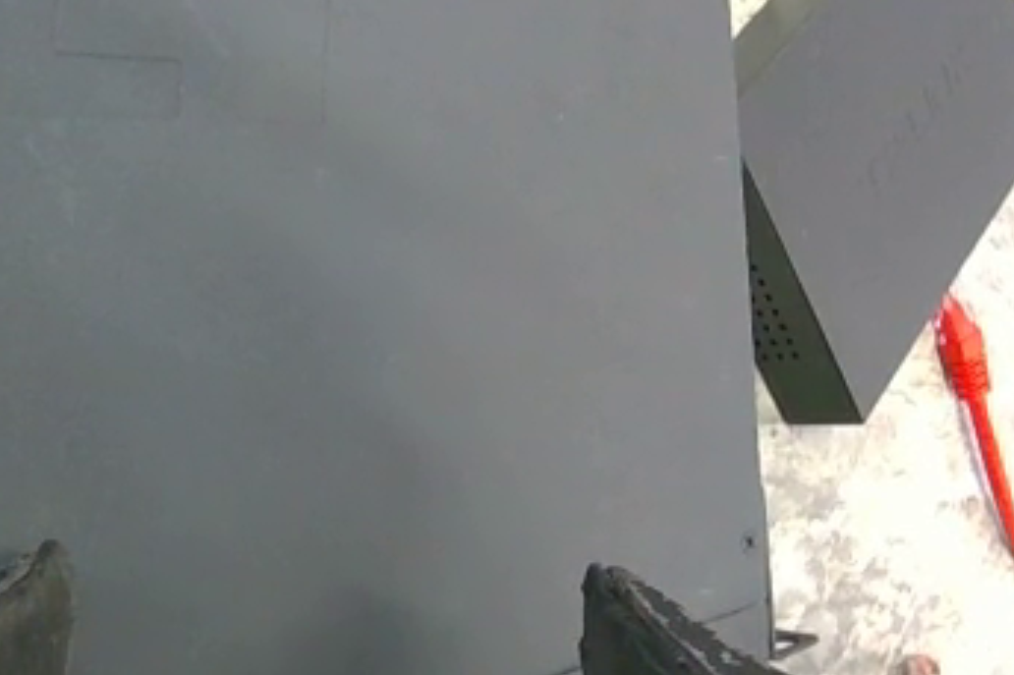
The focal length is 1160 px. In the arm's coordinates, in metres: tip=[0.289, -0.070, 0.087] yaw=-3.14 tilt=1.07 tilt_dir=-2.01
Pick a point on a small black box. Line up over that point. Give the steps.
Small black box: at (894, 101)
Spot straight below the gripper: (195, 567)
Offset right in the image: about 0.227 m
Offset up in the image: about 0.124 m
Image right, in the arm's axes = (cos(yaw), sin(yaw)) = (cos(-3.14), sin(-3.14)) = (-1.000, -0.002)
Image up, in the arm's axes = (-sin(yaw), cos(yaw)) = (0.002, -1.000)
Move = offset right * image right + offset up * image up = 0.227 * (-1.000, -0.002) + 0.124 * (0.002, -1.000) = (-0.227, -0.124) m
New position = tip + move = (0.289, -0.070) + (-0.227, -0.124) = (0.062, -0.194) m
Distance to move = sqrt((-0.227)^2 + (-0.124)^2) = 0.259 m
Lined up before moving (within 0.02 m)? 0.259 >= 0.02, so no
